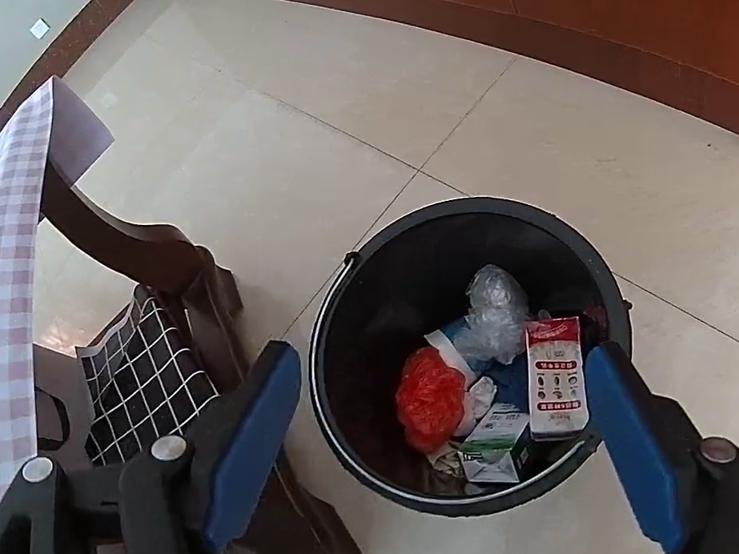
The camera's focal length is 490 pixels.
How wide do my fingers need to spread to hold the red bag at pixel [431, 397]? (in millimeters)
about 66 millimeters
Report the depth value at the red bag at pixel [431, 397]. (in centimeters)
about 42.5 centimeters
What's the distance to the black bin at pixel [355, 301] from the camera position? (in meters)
about 0.416 meters
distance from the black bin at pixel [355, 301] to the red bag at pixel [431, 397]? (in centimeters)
about 11.1 centimeters
